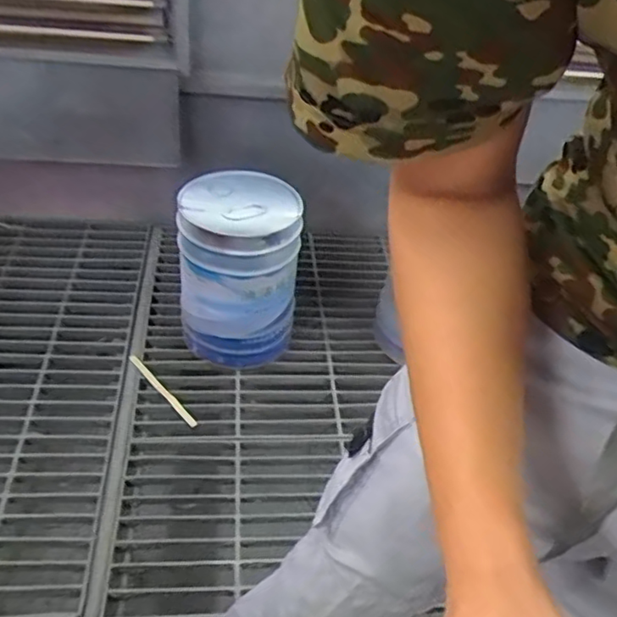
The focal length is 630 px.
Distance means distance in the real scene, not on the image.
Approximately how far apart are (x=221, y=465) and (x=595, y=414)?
0.96 metres

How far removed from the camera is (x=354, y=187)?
6.156ft

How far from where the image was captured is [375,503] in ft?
1.86

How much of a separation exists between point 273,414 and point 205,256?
37.6 centimetres

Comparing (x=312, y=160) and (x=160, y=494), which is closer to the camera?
(x=160, y=494)

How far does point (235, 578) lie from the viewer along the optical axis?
1101mm

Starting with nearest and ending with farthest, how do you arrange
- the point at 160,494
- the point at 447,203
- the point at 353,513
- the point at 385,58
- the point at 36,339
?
the point at 385,58
the point at 447,203
the point at 353,513
the point at 160,494
the point at 36,339

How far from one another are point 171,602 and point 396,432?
0.73 meters

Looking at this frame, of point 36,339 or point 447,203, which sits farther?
point 36,339

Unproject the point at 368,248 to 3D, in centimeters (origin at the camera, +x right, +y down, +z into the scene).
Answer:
(17.2, -17.2, 180.4)

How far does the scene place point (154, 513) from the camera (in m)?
1.19

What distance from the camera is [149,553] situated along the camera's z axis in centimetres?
112.7

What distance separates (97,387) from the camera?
1.38 metres

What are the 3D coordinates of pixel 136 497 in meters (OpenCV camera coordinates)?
(-0.331, 0.362, 1.208)

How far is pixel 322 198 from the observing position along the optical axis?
1822 millimetres

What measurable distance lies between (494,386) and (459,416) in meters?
0.03

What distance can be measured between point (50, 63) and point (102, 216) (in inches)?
16.73

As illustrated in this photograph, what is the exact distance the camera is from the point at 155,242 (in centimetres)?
178.9

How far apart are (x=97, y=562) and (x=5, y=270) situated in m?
0.87

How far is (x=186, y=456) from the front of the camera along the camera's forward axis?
1.29 m

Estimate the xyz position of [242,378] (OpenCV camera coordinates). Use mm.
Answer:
(-150, 160, 1437)

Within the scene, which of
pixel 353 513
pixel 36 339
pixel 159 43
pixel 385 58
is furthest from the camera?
pixel 159 43
